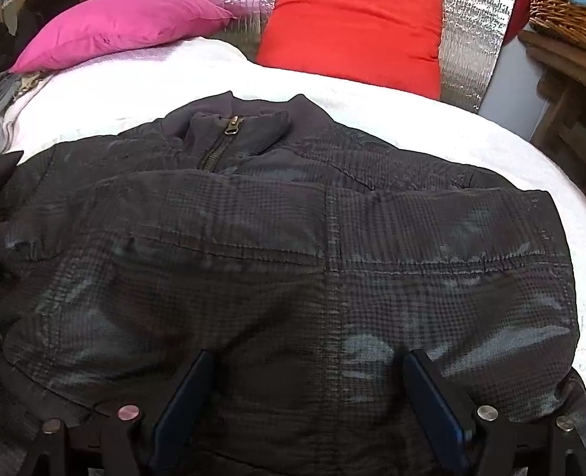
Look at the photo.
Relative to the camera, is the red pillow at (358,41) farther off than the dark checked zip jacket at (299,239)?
yep

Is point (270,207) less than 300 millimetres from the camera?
yep

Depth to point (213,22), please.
roughly 506 millimetres

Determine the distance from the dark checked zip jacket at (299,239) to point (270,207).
roughly 26 millimetres

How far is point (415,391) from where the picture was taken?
roughly 89 millimetres

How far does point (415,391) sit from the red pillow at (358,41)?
roughly 629 millimetres

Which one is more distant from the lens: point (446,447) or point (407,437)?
point (407,437)

